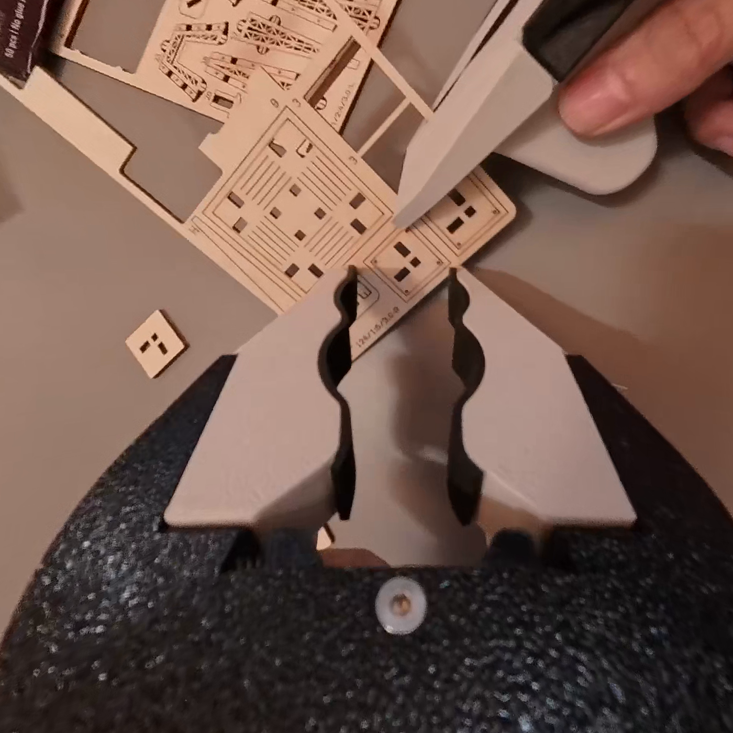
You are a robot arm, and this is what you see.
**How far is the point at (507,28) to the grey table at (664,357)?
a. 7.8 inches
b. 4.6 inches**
b

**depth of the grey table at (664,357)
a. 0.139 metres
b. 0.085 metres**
a

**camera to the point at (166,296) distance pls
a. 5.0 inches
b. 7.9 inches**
b

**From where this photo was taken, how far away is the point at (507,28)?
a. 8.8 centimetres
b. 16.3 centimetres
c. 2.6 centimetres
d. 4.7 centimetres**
a

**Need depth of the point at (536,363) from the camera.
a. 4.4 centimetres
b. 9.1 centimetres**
b

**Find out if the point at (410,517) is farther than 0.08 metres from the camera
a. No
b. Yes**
b

